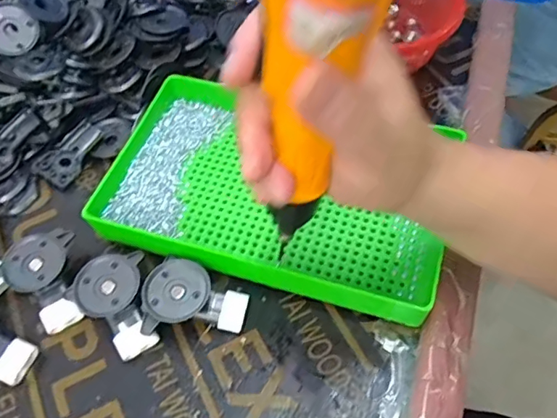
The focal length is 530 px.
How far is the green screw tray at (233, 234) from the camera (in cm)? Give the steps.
Edges: (112, 162), (444, 259)
Real span ~ 25.9 cm
Span in pixels = sqrt((444 - 112)**2 + (259 - 162)**2) = 346 px
Depth = focal length * real span / span in pixels = 530 * 25.9 / 346 = 39.7 cm
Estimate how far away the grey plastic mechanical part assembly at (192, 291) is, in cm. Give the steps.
Edges: (141, 296), (249, 296)
Real span ~ 7.4 cm
Span in pixels = 249 - 141 = 108 px
Depth = focal length * real span / span in pixels = 530 * 7.4 / 108 = 36.3 cm
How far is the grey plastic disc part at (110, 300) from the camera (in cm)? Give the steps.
Edges: (103, 253), (124, 361)
Real span ~ 7.4 cm
Span in pixels = sqrt((124 - 103)**2 + (361 - 253)**2) = 110 px
Depth = focal length * real span / span in pixels = 530 * 7.4 / 110 = 35.7 cm
